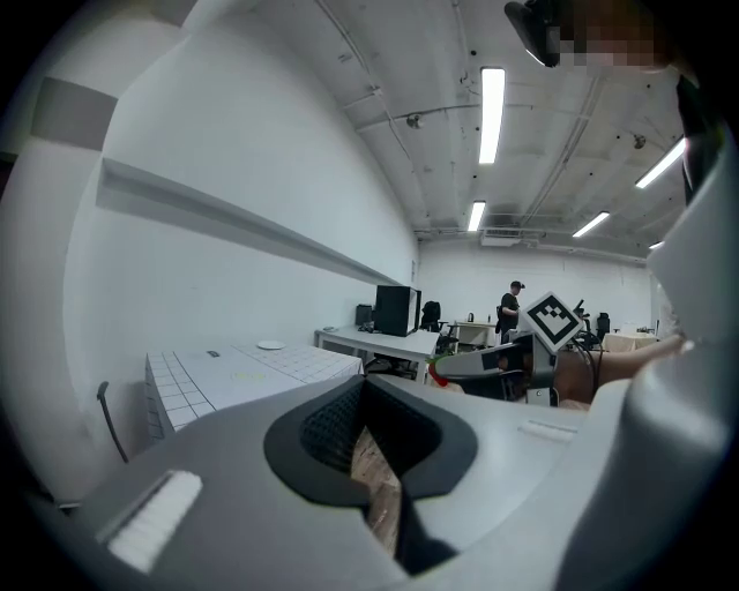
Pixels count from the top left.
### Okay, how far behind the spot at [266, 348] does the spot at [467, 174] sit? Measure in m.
Roughly 1.48 m.

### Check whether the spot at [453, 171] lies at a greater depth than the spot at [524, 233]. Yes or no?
No.

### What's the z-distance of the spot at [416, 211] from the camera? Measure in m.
Roughly 3.37 m.

